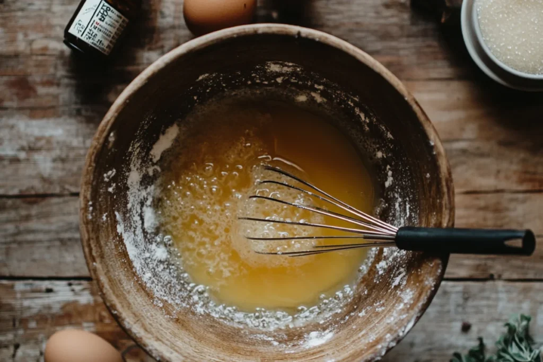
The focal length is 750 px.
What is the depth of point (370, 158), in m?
0.610
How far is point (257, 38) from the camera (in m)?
0.540
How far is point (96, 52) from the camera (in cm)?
58.5
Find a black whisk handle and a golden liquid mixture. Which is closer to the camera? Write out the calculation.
Black whisk handle: at (466, 240), depth ≈ 49.9 cm
Golden liquid mixture: at (227, 191), depth ≈ 62.2 cm
Depths: 49.9 < 62.2
Closer to the camera: black whisk handle
